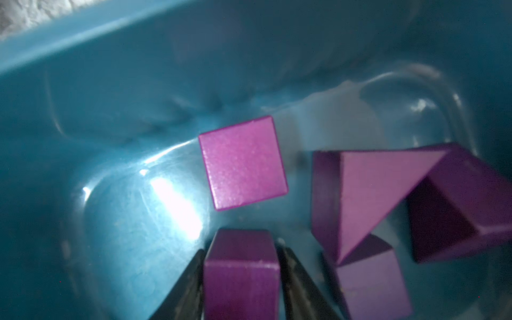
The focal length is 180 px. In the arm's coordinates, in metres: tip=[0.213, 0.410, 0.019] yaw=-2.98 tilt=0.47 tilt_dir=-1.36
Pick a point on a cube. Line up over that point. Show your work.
Cube: at (242, 164)
Where the gripper would land: (246, 259)
Offset right in the picture ≈ -0.001 m
Offset up in the picture ≈ 0.048 m
Picture right, in the arm's axes = (cos(yaw), sin(yaw)) = (cos(-2.98), sin(-2.98)) = (-0.987, -0.161)
Picture up, in the arm's axes = (-sin(yaw), cos(yaw)) = (0.161, -0.987)
Move = offset right · picture right + offset up · picture up = -0.001 · (-0.987, -0.161) + 0.048 · (0.161, -0.987) = (0.009, -0.047) m
Target = tip + move = (0.213, 0.410) + (0.009, -0.047) = (0.222, 0.363) m
Distance to move = √(0.009² + (-0.047)²) = 0.048 m
Lined up before the move (within 0.02 m)? 0.048 ≥ 0.02, so no
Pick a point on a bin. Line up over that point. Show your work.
Bin: at (111, 83)
Where the gripper would land: (246, 259)
Offset right in the picture ≈ -0.040 m
Offset up in the picture ≈ 0.070 m
Picture right, in the arm's axes = (cos(yaw), sin(yaw)) = (cos(-2.98), sin(-2.98)) = (-0.987, -0.161)
Picture up, in the arm's axes = (-sin(yaw), cos(yaw)) = (0.161, -0.987)
Move = offset right · picture right + offset up · picture up = -0.040 · (-0.987, -0.161) + 0.070 · (0.161, -0.987) = (0.051, -0.063) m
Target = tip + move = (0.213, 0.410) + (0.051, -0.063) = (0.264, 0.347) m
Distance to move = √(0.051² + (-0.063)²) = 0.081 m
Lined up before the move (within 0.02 m)? 0.081 ≥ 0.02, so no
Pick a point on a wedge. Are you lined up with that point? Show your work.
Wedge: at (373, 193)
Where the gripper would land: (246, 259)
Offset right in the picture ≈ 0.047 m
Offset up in the picture ≈ 0.038 m
Picture right, in the arm's axes = (cos(yaw), sin(yaw)) = (cos(-2.98), sin(-2.98)) = (-0.987, -0.161)
Picture up, in the arm's axes = (-sin(yaw), cos(yaw)) = (0.161, -0.987)
Move = offset right · picture right + offset up · picture up = 0.047 · (-0.987, -0.161) + 0.038 · (0.161, -0.987) = (-0.040, -0.045) m
Target = tip + move = (0.213, 0.410) + (-0.040, -0.045) = (0.173, 0.365) m
Distance to move = √((-0.040)² + (-0.045)²) = 0.060 m
Lined up (within 0.02 m)? 0.060 ≥ 0.02, so no
